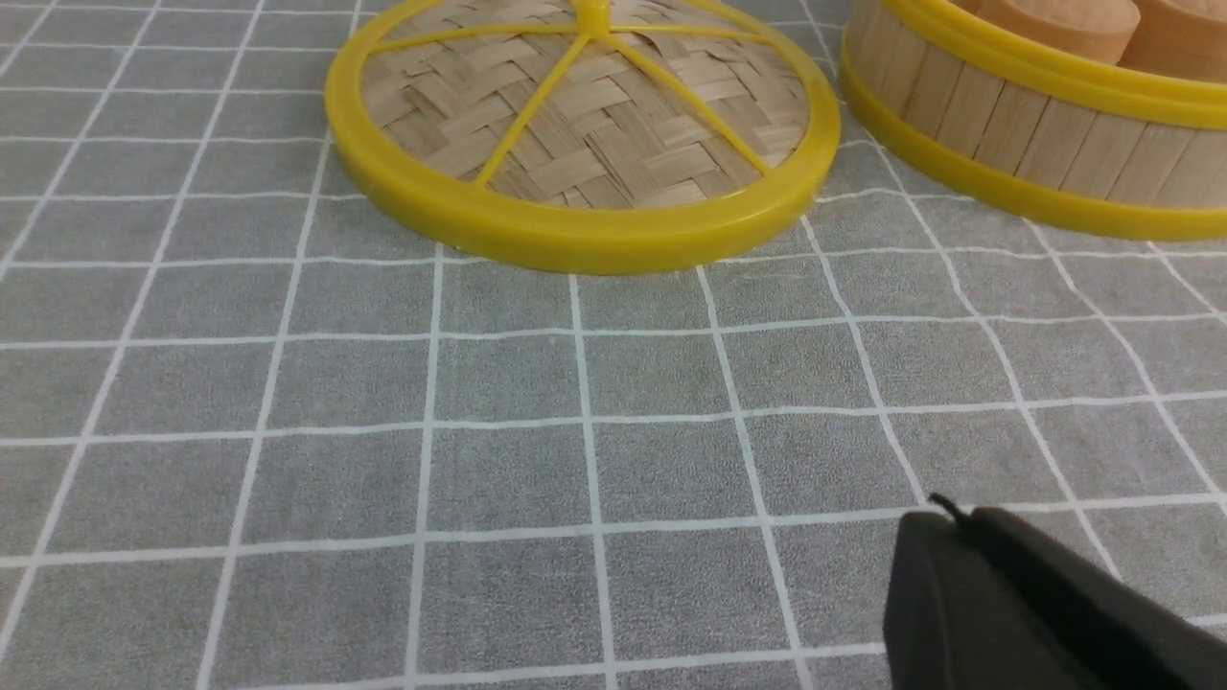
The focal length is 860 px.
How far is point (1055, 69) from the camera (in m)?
0.32
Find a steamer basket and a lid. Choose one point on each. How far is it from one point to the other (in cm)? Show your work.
Steamer basket: pixel (1076, 140), depth ~ 33.0 cm
Lid: pixel (586, 103), depth ~ 32.8 cm
Difference across the image ~ 18.6 cm
Depth difference = 33.0 - 32.8 = 0.2 cm
Total distance = sqrt(difference across the image**2 + depth difference**2) = sqrt(18.6**2 + 0.2**2) = 18.6 cm
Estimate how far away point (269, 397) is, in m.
0.26
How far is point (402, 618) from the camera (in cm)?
21.2
